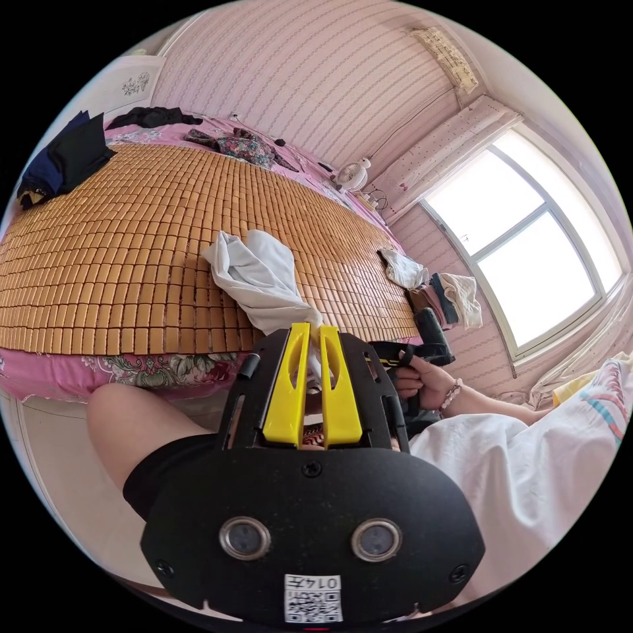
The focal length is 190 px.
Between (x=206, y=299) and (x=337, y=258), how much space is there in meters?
0.418

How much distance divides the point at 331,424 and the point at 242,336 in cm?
24.4

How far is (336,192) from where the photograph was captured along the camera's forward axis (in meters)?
0.984

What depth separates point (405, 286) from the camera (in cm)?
79.7

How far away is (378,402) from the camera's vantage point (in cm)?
7.1

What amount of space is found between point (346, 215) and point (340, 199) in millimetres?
204

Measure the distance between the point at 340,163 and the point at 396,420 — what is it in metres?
2.211

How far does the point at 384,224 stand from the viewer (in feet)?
4.112

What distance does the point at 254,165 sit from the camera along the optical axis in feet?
1.901

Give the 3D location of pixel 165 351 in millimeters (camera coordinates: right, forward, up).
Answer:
(-203, 194, -37)

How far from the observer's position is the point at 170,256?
0.801ft

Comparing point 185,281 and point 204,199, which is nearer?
point 185,281

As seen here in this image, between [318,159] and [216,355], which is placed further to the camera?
[318,159]

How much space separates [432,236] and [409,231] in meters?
0.242

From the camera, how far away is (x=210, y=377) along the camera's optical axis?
244 millimetres

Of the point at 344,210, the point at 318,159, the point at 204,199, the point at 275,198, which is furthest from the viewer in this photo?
the point at 318,159

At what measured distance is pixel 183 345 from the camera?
0.701ft

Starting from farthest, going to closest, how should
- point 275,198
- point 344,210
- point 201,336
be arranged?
point 344,210
point 275,198
point 201,336

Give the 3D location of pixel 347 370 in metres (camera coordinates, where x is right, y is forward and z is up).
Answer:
(0.014, 0.087, -0.023)

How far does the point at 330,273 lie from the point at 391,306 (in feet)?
0.958

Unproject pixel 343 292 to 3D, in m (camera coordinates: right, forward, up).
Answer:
(0.064, 0.492, 0.083)

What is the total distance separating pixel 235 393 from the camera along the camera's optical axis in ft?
0.236

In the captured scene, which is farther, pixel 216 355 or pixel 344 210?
pixel 344 210
